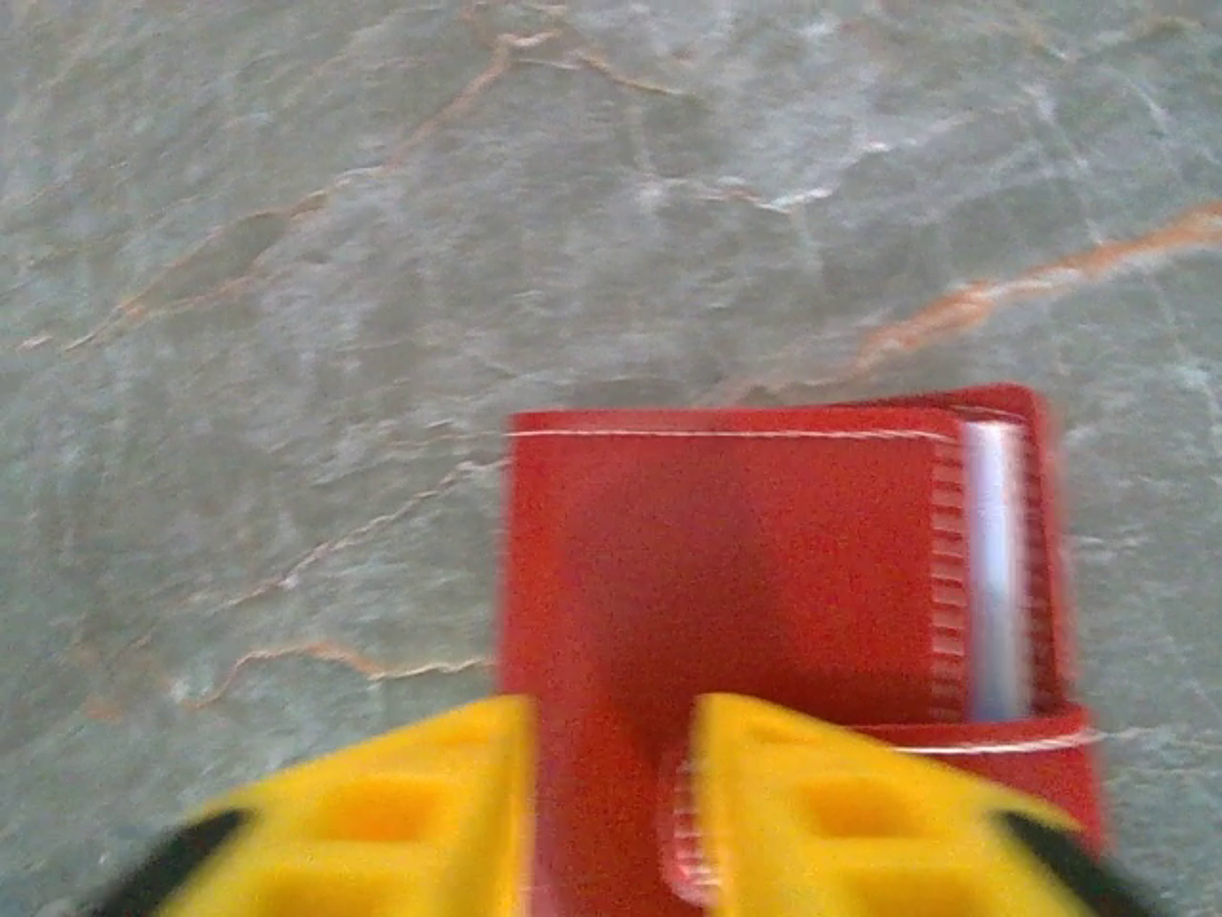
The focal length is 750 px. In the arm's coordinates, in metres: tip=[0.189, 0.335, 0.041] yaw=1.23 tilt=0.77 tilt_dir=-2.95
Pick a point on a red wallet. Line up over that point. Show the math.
Red wallet: at (764, 612)
Spot straight below the gripper: (622, 733)
Gap right in the image ≈ 0.018 m
Gap up in the image ≈ 0.015 m
Image right, in the arm's axes = (cos(yaw), sin(yaw)) = (cos(1.23), sin(1.23)) = (0.334, 0.942)
Image up, in the arm's axes = (-sin(yaw), cos(yaw)) = (-0.942, 0.334)
Move = gap right * image right + gap up * image up = 0.018 * (0.334, 0.942) + 0.015 * (-0.942, 0.334) = (-0.008, 0.022) m
Goal = tip + move = (0.189, 0.335) + (-0.008, 0.022) = (0.181, 0.357) m
Distance to move = sqrt((-0.008)^2 + 0.022^2) = 0.023 m
Lined up before the move (within 0.02 m)? 0.023 >= 0.02, so no
